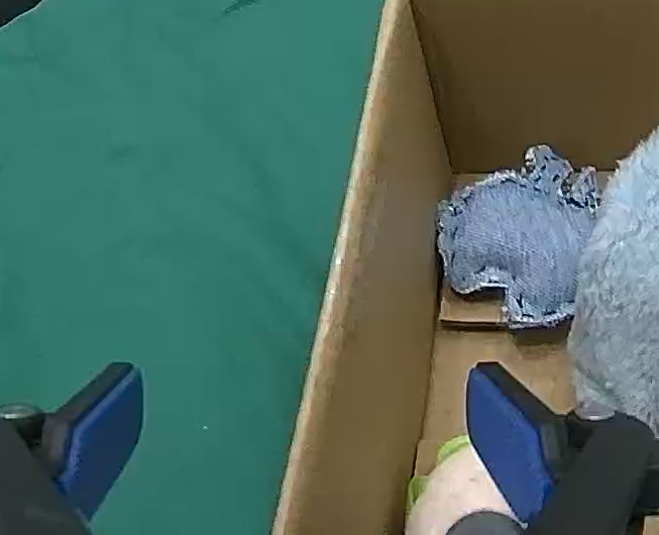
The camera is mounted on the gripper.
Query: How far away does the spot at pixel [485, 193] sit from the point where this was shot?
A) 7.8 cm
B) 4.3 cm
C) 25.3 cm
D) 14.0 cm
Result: C) 25.3 cm
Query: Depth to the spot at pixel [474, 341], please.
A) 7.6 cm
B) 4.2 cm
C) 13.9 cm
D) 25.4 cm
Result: D) 25.4 cm
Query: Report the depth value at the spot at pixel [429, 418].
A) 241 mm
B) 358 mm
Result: A) 241 mm
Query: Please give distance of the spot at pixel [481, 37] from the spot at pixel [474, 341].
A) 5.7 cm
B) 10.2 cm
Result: B) 10.2 cm
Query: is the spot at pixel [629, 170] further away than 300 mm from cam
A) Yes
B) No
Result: B) No
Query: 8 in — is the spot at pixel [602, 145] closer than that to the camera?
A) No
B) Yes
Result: A) No
